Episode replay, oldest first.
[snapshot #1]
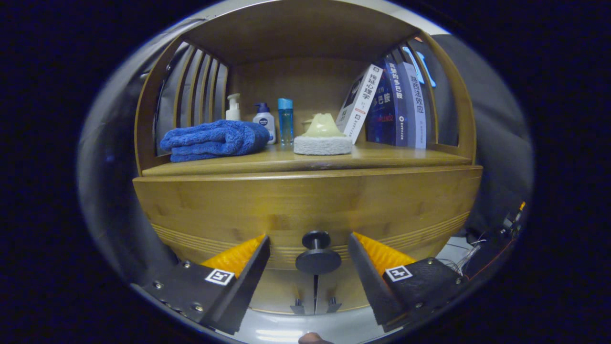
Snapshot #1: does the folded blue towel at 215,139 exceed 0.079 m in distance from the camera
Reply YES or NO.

YES

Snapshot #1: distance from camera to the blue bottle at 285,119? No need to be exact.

0.38 m

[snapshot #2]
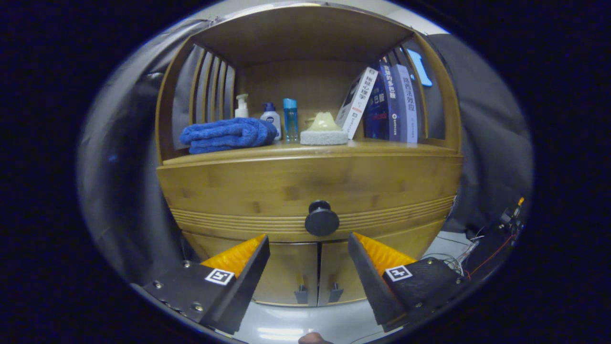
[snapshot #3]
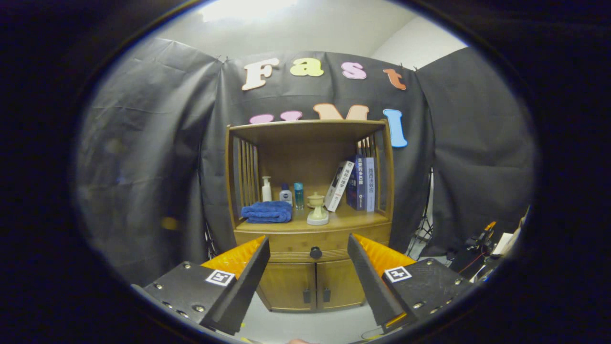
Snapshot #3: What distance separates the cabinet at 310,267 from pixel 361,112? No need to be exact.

1.01 m

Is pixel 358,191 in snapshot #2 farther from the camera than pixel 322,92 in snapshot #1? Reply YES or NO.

NO

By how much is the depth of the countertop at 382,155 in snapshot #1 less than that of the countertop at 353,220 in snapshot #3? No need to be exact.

0.37 m

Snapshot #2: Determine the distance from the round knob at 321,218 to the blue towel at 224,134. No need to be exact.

0.22 m

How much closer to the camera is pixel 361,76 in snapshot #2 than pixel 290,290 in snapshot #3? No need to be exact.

0.14 m

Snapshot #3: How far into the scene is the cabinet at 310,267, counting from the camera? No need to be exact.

0.47 m

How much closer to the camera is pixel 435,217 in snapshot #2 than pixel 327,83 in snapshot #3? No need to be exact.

0.65 m

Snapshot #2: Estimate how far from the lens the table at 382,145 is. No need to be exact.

0.21 m

